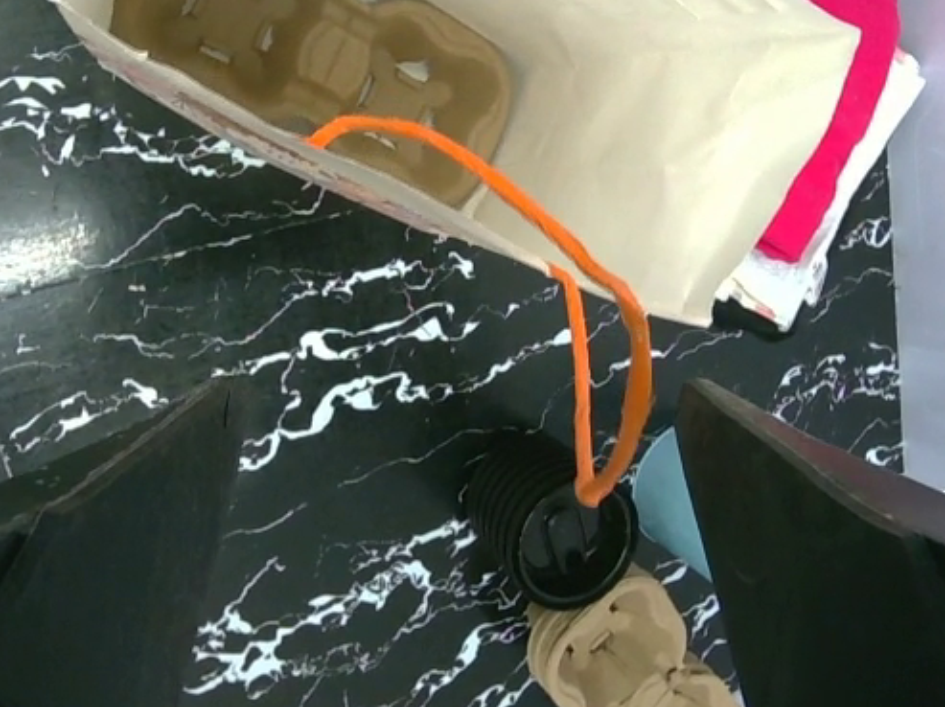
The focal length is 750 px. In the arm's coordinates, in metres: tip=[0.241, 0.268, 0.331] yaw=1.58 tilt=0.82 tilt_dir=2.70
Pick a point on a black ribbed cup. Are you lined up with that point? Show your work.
Black ribbed cup: pixel (560, 548)
Where the gripper would land, going straight down: (222, 227)
Offset right in the picture ≈ 0.187 m
Offset up in the picture ≈ -0.209 m
Picture right, in the arm's axes = (cos(yaw), sin(yaw)) = (cos(1.58), sin(1.58)) = (-0.009, 1.000)
Picture up, in the arm's axes = (-sin(yaw), cos(yaw)) = (-1.000, -0.009)
Move = offset right · picture right + offset up · picture up = 0.187 · (-0.009, 1.000) + (-0.209) · (-1.000, -0.009) = (0.207, 0.189) m
Goal = tip + move = (0.241, 0.268) + (0.207, 0.189) = (0.448, 0.457) m
Length of the move = √(0.207² + 0.189²) = 0.280 m
Lined up (within 0.02 m)? 0.280 ≥ 0.02, so no
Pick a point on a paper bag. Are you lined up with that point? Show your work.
Paper bag: pixel (679, 77)
Where the gripper would land, going straight down: (222, 227)
Offset right in the picture ≈ 0.161 m
Offset up in the picture ≈ 0.073 m
Picture right, in the arm's axes = (cos(yaw), sin(yaw)) = (cos(1.58), sin(1.58)) = (-0.009, 1.000)
Picture up, in the arm's axes = (-sin(yaw), cos(yaw)) = (-1.000, -0.009)
Move = offset right · picture right + offset up · picture up = 0.161 · (-0.009, 1.000) + 0.073 · (-1.000, -0.009) = (-0.074, 0.160) m
Goal = tip + move = (0.241, 0.268) + (-0.074, 0.160) = (0.167, 0.428) m
Length of the move = √((-0.074)² + 0.160²) = 0.176 m
Lined up (within 0.02 m)? 0.176 ≥ 0.02, so no
